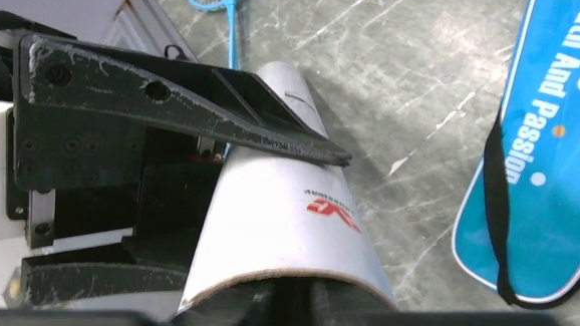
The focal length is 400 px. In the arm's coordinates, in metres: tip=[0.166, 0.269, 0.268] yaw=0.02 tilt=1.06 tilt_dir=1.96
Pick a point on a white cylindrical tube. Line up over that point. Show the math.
White cylindrical tube: pixel (282, 218)
Where the gripper would land: (459, 234)
Offset right in the picture: about 0.014 m, after correcting for the viewing angle (in raw pixels, the point is left of the landing spot)
Offset up in the picture: about 0.009 m
Picture right, in the arm's axes = (cos(yaw), sin(yaw)) = (cos(0.02), sin(0.02)) = (1.000, 0.020)
Picture up, in the arm's axes = (-sin(yaw), cos(yaw)) = (-0.020, 1.000)
Move = offset right * picture right + offset up * picture up = 0.014 * (1.000, 0.020) + 0.009 * (-0.020, 1.000) = (0.014, 0.009) m
Goal = tip + move = (0.166, 0.269) + (0.014, 0.009) = (0.180, 0.278) m
Length of the move = sqrt(0.014^2 + 0.009^2) = 0.017 m
Lined up before moving (within 0.02 m)? 0.017 < 0.02, so yes
